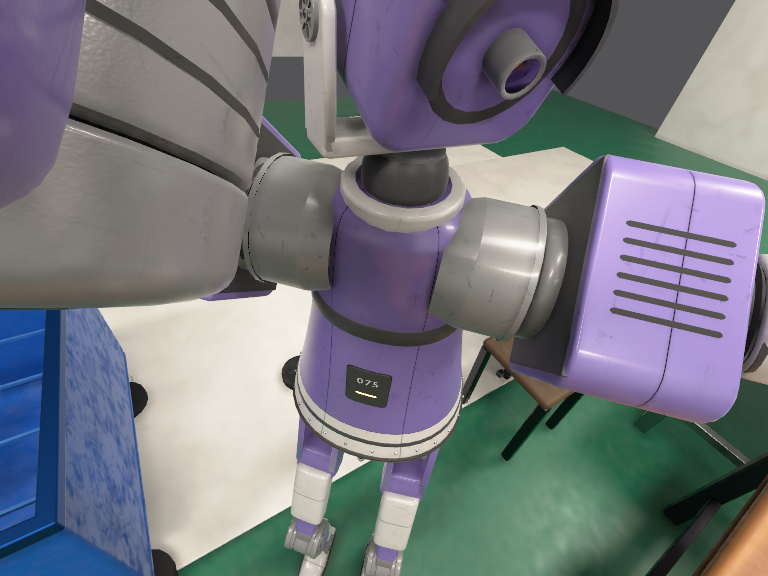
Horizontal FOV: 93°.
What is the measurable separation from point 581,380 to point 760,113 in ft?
20.82

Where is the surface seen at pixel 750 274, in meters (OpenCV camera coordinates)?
(0.228, -0.008, 0.227)

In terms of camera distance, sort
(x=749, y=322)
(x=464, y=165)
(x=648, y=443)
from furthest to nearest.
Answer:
(x=464, y=165) → (x=648, y=443) → (x=749, y=322)

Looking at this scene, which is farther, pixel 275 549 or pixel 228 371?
pixel 228 371

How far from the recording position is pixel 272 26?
0.08m

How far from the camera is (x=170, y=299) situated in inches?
2.45

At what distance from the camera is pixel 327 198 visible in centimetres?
29.5

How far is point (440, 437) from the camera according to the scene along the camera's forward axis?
55.1cm

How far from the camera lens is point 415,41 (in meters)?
0.16

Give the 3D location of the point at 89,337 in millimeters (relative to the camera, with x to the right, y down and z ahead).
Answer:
(-879, 148, 1087)

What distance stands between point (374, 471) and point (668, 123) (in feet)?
20.46

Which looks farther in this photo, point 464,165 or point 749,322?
point 464,165

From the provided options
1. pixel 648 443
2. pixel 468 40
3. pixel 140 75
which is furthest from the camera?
pixel 648 443

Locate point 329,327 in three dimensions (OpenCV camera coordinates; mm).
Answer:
(-58, 42, 386)

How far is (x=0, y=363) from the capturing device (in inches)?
47.62

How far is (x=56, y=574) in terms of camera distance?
692 millimetres

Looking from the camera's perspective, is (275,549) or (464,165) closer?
(275,549)

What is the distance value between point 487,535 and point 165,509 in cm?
114.6

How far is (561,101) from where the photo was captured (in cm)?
627.8

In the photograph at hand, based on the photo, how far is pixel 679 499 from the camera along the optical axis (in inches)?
55.61

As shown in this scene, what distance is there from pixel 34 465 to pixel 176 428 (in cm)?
42.7

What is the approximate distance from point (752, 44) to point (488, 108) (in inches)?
253.19

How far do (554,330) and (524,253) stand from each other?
60mm
